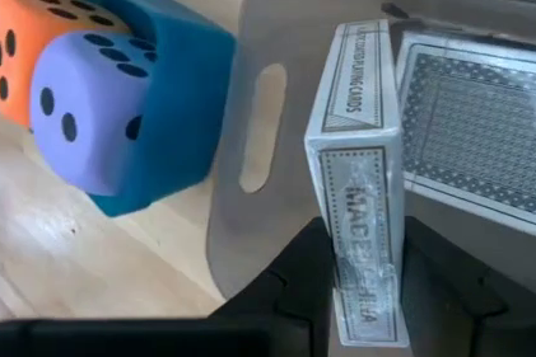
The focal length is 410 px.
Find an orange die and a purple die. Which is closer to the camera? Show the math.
Orange die: at (29, 14), depth ≈ 25.5 cm
Purple die: at (94, 64), depth ≈ 22.4 cm
Depths: 22.4 < 25.5
Answer: purple die
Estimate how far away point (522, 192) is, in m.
0.169
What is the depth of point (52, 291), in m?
0.464
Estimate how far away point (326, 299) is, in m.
0.074
